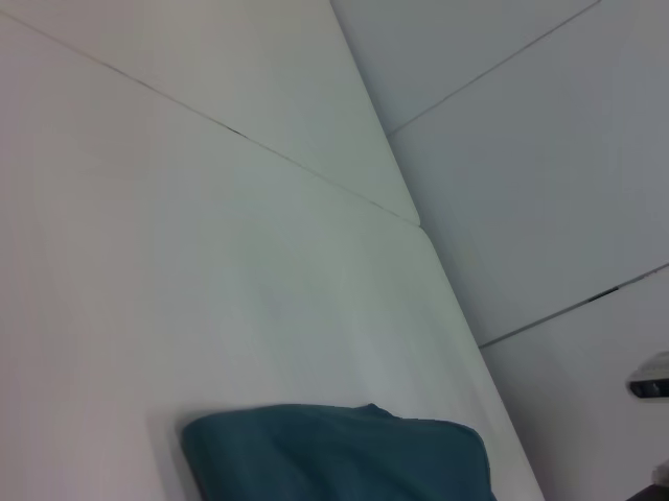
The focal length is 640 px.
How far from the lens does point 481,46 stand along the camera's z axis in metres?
1.008

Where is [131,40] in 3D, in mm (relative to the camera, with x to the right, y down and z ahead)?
(-156, -171, 510)

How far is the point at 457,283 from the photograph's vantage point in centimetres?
98.2

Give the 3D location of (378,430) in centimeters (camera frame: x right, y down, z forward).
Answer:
(4.0, 13.8, 50.1)

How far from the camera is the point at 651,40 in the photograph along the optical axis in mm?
883

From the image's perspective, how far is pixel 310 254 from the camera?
60.0 cm

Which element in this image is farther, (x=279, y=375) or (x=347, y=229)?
(x=347, y=229)

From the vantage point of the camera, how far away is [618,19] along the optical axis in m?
0.908

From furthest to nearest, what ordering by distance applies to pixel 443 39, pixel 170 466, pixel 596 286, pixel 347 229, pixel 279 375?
pixel 443 39 → pixel 596 286 → pixel 347 229 → pixel 279 375 → pixel 170 466

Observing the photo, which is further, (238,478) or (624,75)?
(624,75)

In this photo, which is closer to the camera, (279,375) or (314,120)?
(279,375)

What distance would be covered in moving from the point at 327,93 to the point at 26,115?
574 millimetres

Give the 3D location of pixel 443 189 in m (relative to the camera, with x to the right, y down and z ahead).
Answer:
(0.185, -0.104, 1.014)

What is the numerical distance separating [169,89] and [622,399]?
27.28 inches

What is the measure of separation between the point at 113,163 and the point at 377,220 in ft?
1.465

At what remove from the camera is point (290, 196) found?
0.621 meters

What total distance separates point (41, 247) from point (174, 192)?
5.42 inches

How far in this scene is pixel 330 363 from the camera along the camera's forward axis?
0.530 metres

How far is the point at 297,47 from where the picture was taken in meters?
0.876

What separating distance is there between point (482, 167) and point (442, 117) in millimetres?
111

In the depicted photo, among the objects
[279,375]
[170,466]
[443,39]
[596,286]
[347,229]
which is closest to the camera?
[170,466]

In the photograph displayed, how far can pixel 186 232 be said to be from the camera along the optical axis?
0.447 metres

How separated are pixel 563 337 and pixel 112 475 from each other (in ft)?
2.406
